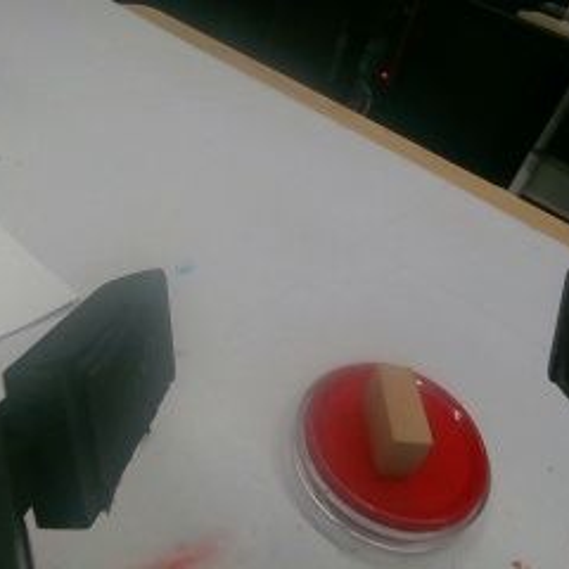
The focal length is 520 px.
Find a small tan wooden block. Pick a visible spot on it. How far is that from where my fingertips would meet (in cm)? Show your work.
Where the fingertips would meet: at (362, 323), depth ≈ 11.2 cm
Small tan wooden block: at (401, 437), depth ≈ 17.4 cm
Forward = object depth - fingertip depth = 17.4 - 11.2 = 6.2 cm
Right of the fingertips ≈ 1.9 cm
Down from the fingertips ≈ 4.3 cm
Total distance = √(forward² + right² + down²) = √(6.2² + 1.9² + 4.3²) = 7.8 cm
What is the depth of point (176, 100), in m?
0.43
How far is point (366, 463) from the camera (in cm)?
18.9
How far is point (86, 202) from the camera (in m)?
0.29
